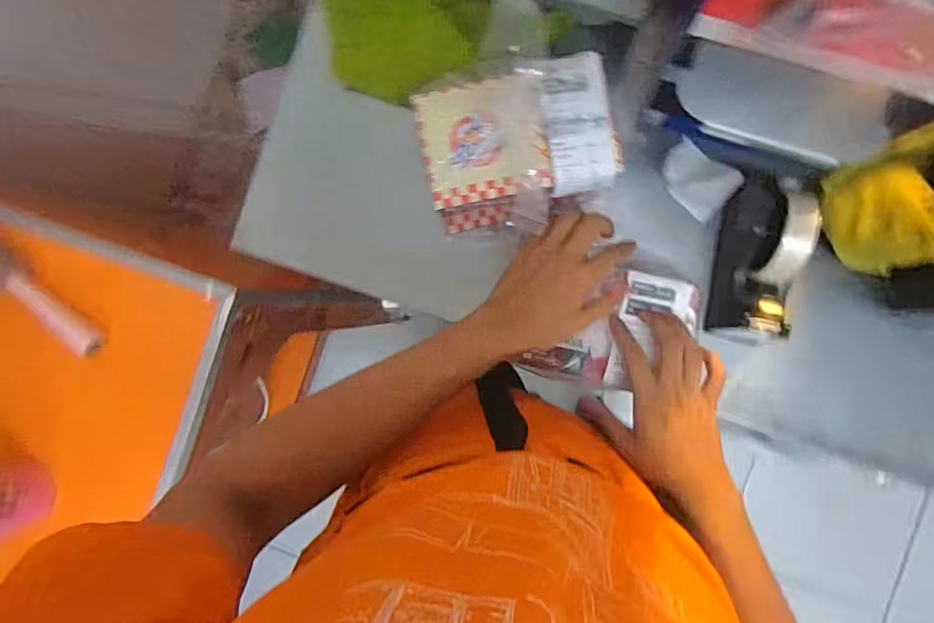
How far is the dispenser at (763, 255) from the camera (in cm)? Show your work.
Edge pixels: (774, 176), (741, 331)
Real size ≈ 15.5 cm
Apparent size = √((774 - 741)² + (331 - 176)²) = 158 px
Focal length ≈ 560 px
Distance from the camera = focal length · real size / apparent size = 560 · 15.5 / 158 = 54.9 cm
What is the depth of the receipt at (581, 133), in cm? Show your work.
Edge pixels: (572, 55), (589, 192)
Real size ≈ 12.4 cm
Apparent size = √((589 - 572)² + (192 - 55)²) = 138 px
Distance from the camera = focal length · real size / apparent size = 560 · 12.4 / 138 = 50.3 cm
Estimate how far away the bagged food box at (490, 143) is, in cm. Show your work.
Edge pixels: (471, 80), (498, 227)
Real size ≈ 14.0 cm
Apparent size = √((498 - 471)² + (227 - 80)²) = 149 px
Distance from the camera = focal length · real size / apparent size = 560 · 14.0 / 149 = 52.6 cm
